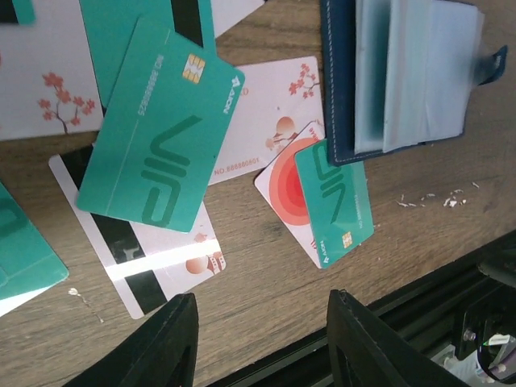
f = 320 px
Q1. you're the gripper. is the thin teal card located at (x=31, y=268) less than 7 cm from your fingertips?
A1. no

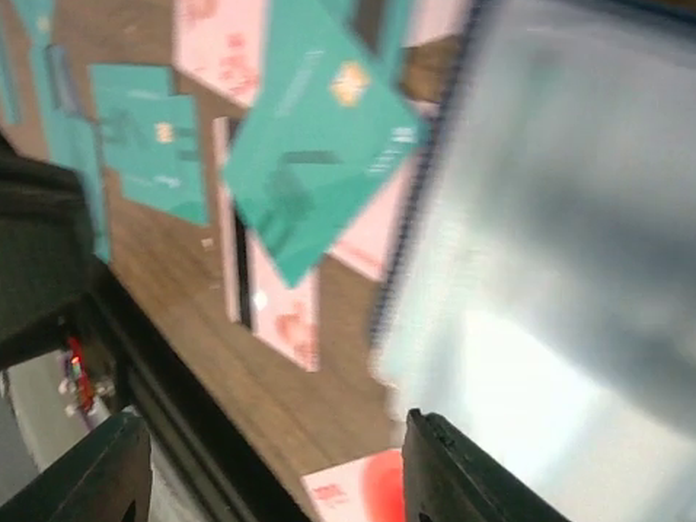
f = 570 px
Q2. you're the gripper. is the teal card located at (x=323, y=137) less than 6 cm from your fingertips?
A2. no

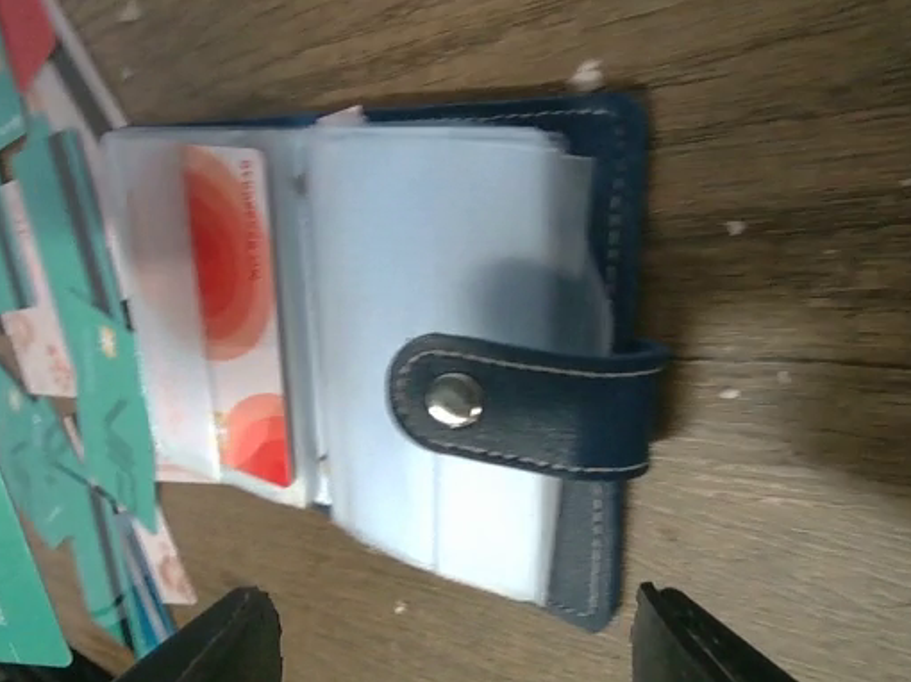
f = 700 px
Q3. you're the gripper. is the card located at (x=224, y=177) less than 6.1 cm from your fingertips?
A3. no

